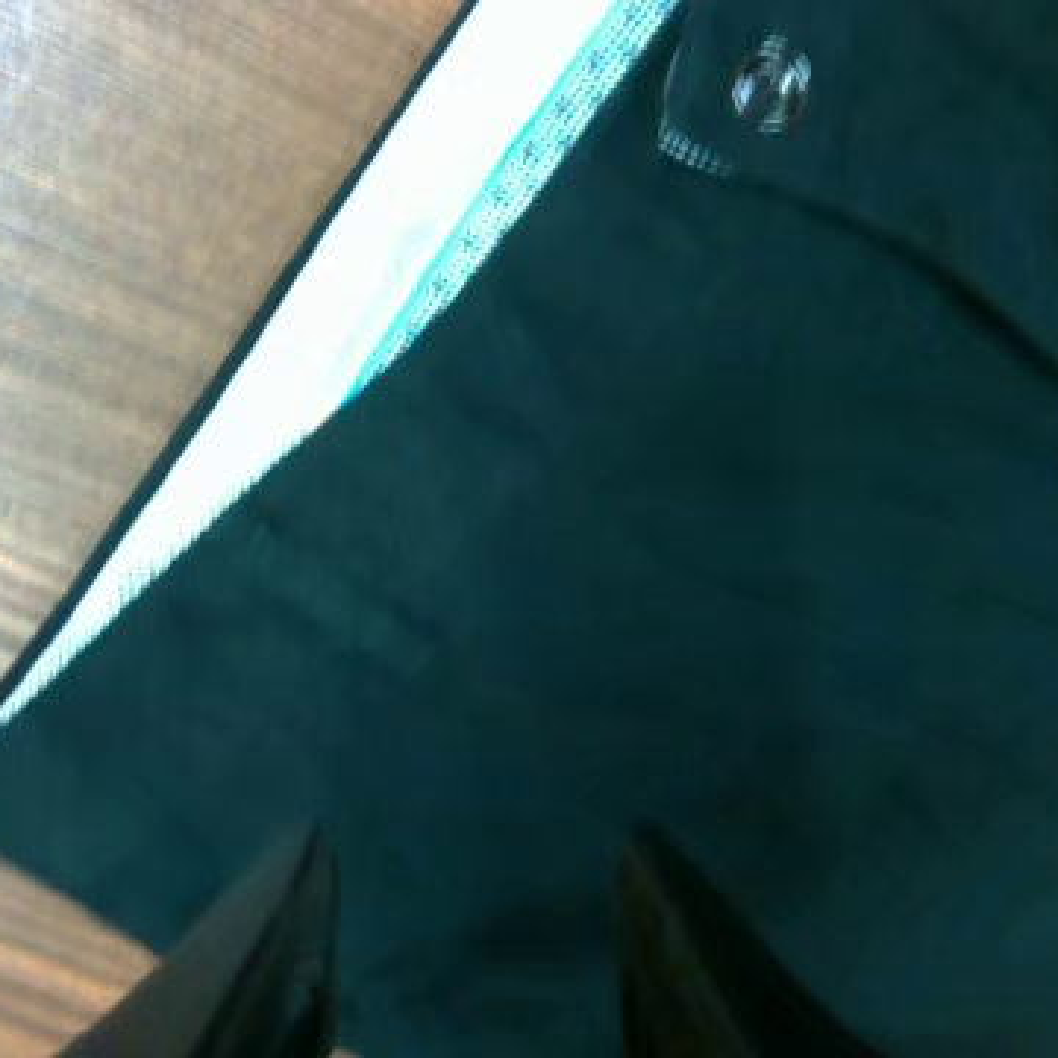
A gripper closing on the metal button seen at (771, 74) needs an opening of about 0.015 meters.
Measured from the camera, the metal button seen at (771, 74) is 0.181 meters away.
